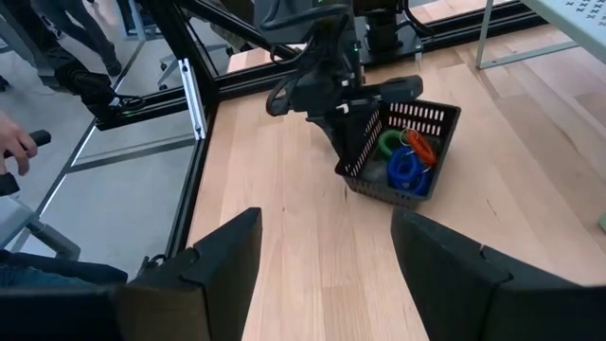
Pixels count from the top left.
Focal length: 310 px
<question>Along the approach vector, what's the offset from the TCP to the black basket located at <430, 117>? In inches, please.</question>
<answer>12.7</answer>
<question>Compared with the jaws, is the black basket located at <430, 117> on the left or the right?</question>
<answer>right</answer>
